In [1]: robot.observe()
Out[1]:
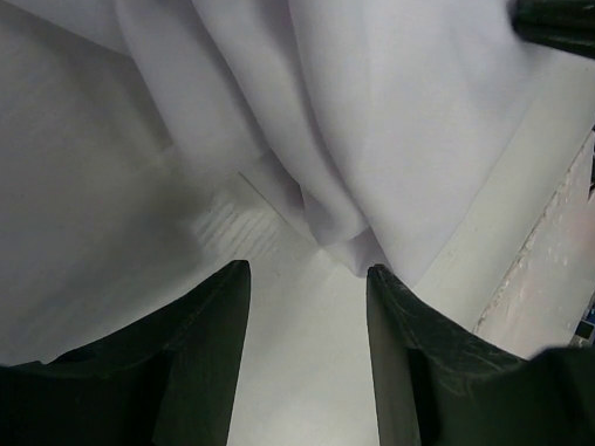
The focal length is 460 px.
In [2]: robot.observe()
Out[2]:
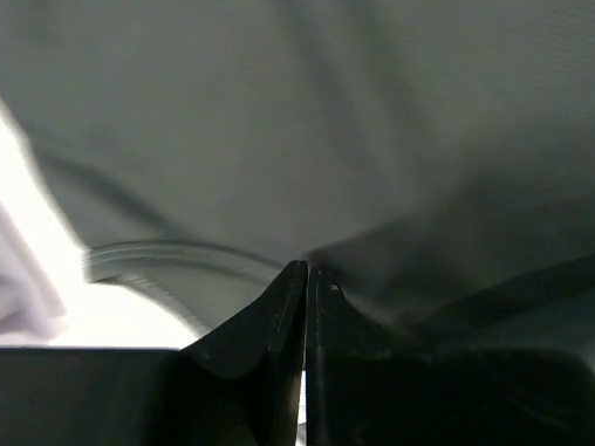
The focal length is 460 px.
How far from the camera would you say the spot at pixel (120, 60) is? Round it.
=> 16 centimeters
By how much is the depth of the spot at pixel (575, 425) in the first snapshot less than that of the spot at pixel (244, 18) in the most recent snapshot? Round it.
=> 10 centimeters
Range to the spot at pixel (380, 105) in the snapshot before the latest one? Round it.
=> 13 centimeters
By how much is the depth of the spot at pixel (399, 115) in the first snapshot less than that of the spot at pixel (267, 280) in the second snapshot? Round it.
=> 4 centimeters
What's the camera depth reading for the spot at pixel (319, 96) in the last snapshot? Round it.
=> 13 centimeters
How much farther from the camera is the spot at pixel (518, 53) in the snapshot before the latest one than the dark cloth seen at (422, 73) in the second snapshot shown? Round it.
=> 5 centimeters
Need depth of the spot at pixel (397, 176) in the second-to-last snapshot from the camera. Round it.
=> 14 centimeters
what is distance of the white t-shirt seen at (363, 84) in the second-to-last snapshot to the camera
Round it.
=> 11 centimeters
